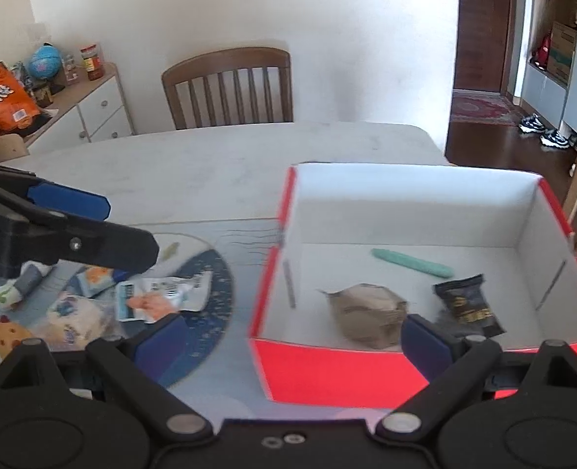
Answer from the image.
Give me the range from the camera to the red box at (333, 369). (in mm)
Looks like 233 mm.
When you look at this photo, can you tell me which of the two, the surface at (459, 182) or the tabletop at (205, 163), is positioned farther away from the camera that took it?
The tabletop at (205, 163) is the farther one.
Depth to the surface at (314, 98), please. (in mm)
The camera is 1309 mm from the surface at (314, 98).
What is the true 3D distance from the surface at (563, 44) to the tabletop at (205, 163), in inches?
Straight line: 101.4 in.
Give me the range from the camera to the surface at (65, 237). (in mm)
Maybe 118 mm.
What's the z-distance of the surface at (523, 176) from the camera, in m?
That's 0.330 m.
